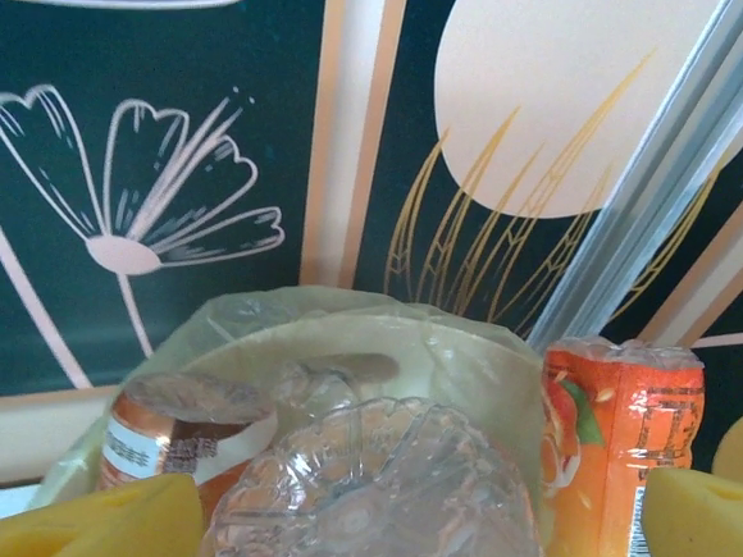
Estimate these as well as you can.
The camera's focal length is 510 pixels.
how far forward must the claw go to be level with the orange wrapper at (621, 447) 0.077 metres
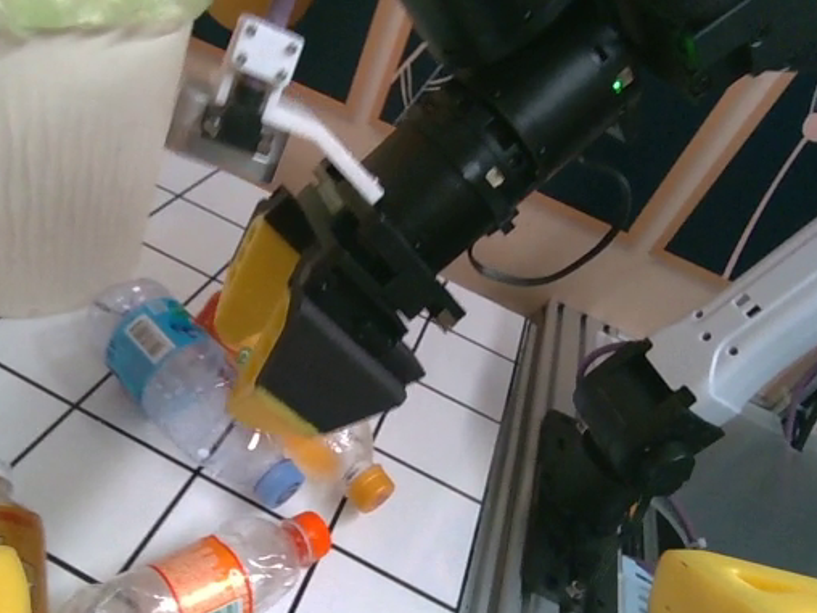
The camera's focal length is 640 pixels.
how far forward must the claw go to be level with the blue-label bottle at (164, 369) 0.305 metres
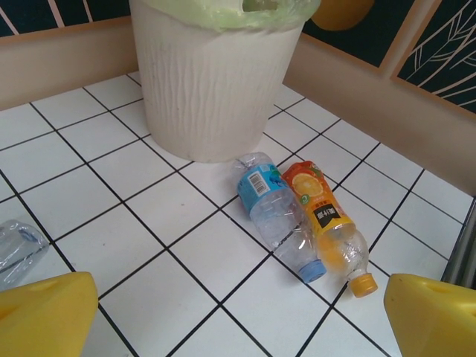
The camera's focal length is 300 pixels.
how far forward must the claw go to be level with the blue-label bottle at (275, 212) 0.258 metres
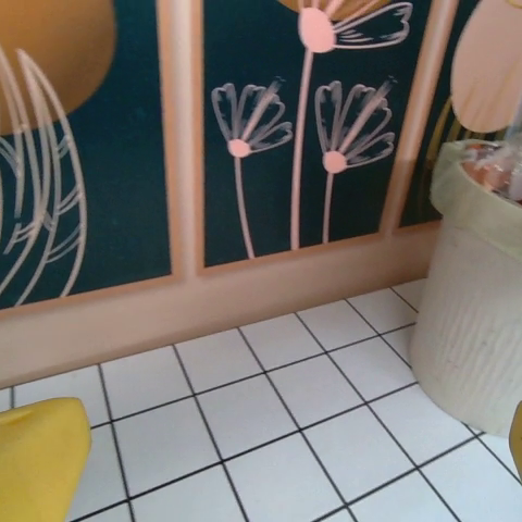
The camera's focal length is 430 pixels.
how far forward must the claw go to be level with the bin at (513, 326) 0.293 metres
